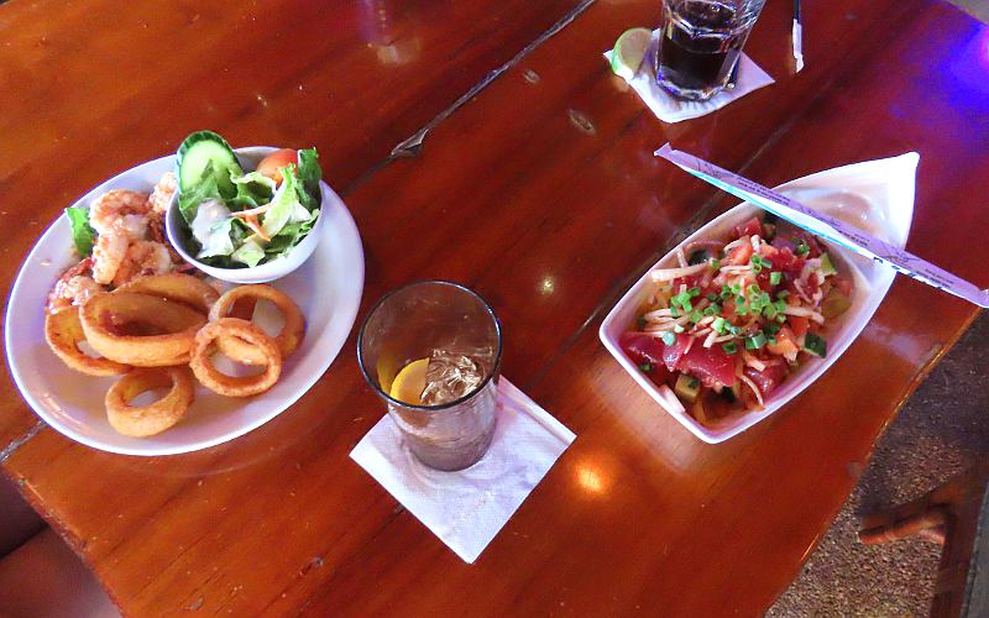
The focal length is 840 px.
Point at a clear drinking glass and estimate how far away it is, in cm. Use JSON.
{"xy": [446, 372], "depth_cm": 54.8}
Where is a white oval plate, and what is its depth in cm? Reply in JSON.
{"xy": [826, 194], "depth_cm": 61.7}
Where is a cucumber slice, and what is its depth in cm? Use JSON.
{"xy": [207, 157], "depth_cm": 58.5}
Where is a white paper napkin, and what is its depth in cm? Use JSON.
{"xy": [474, 486], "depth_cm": 53.3}
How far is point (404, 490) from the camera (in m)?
0.531
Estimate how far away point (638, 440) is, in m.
0.554
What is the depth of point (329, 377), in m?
0.572
